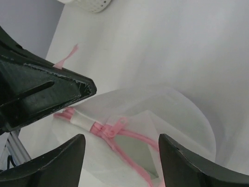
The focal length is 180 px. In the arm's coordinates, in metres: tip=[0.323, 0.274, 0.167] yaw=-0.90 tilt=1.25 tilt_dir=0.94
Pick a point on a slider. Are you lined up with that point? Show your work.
Slider: at (109, 130)
Where the gripper would land if lowered vertically: (187, 150)
Offset right in the image ≈ -0.015 m
Offset up in the image ≈ 0.008 m
Image right, in the arm's axes = (cos(yaw), sin(yaw)) = (cos(-0.90), sin(-0.90)) = (0.622, -0.783)
Image up, in the arm's axes = (-sin(yaw), cos(yaw)) = (0.783, 0.622)
Move = offset right × image right + offset up × image up = -0.015 × (0.622, -0.783) + 0.008 × (0.783, 0.622) = (-0.003, 0.017) m
New position = tip + move = (0.323, 0.274) + (-0.003, 0.017) = (0.320, 0.291) m
Length of the move = √((-0.003)² + 0.017²) = 0.017 m
Lined up (within 0.02 m)? 0.017 < 0.02, so yes
